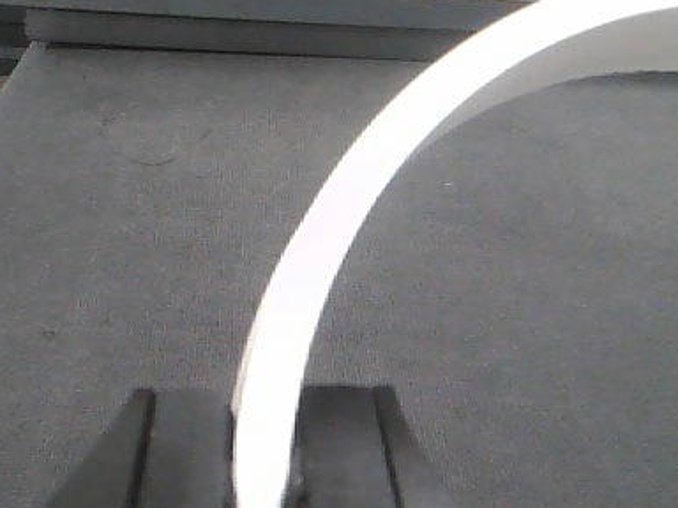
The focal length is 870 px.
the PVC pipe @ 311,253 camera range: 4.3 inches
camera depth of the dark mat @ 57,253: 25.0 inches
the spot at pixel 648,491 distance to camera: 19.9 inches
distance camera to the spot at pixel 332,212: 4.4 inches
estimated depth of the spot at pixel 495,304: 24.9 inches
